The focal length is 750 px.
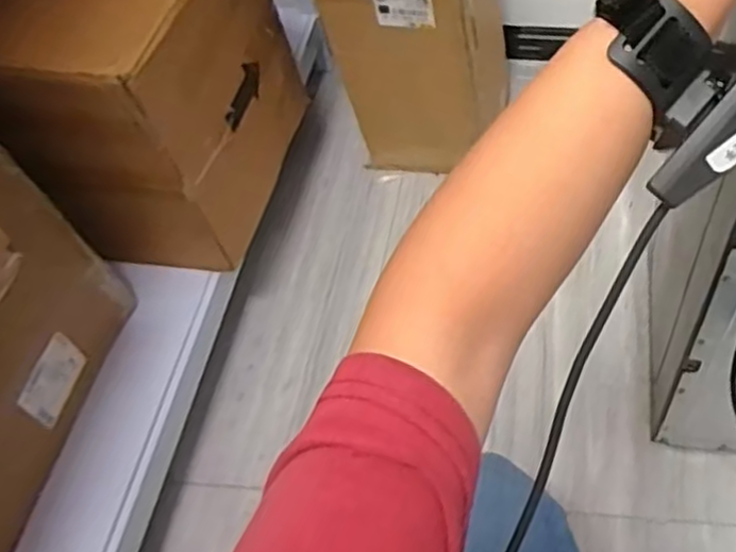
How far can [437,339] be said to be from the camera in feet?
0.94

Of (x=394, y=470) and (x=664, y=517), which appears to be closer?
(x=394, y=470)

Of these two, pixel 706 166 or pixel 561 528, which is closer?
pixel 706 166

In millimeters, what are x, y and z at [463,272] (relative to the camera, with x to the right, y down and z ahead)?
(36, -1, 283)

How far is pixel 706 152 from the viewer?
0.29 meters

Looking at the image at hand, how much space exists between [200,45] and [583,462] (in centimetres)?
67.2

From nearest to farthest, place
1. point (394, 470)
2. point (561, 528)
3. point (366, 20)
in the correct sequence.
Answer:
point (394, 470), point (561, 528), point (366, 20)

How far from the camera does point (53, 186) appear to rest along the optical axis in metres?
0.92

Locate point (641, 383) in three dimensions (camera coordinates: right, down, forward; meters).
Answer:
(0.367, 0.146, 0.983)

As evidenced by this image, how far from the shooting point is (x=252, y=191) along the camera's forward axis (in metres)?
1.02

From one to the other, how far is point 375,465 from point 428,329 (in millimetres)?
51

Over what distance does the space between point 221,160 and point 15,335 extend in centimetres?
26.8

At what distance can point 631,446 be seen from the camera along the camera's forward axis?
95.7cm

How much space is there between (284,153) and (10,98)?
37.5 centimetres

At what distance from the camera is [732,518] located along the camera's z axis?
35.24 inches

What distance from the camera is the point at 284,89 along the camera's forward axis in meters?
1.08

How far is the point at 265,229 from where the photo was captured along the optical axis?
125.7cm

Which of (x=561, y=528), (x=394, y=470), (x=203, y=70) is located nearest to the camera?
(x=394, y=470)

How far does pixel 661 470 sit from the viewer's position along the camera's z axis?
37.02 inches

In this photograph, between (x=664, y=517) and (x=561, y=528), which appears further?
(x=664, y=517)

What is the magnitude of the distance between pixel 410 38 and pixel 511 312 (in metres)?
0.77

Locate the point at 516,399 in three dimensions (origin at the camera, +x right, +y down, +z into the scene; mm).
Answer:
(204, 166, 1030)

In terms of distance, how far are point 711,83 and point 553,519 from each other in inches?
22.12
